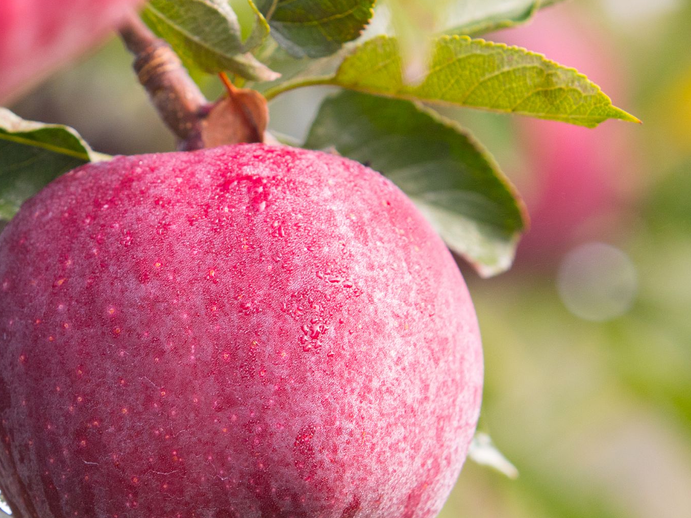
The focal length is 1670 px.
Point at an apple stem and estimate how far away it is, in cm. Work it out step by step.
Pixel: (166, 83)
Endpoints: (128, 17), (200, 146)
Span in pixels = √((200 - 128)² + (146 - 17)²) = 148 px
Real span ≈ 2.3 cm
Depth = focal length × real span / span in pixels = 1670 × 2.3 / 148 = 26.0 cm
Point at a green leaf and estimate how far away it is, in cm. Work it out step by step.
Pixel: (481, 80)
Endpoints: (282, 85), (635, 120)
Span in pixels = √((635 - 282)² + (120 - 85)²) = 355 px
Real span ≈ 5.4 cm
Depth = focal length × real span / span in pixels = 1670 × 5.4 / 355 = 25.4 cm
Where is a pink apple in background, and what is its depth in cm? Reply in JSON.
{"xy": [221, 373], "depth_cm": 24.3}
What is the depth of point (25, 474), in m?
0.255
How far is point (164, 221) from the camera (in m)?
0.248
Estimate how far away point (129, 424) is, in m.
0.244
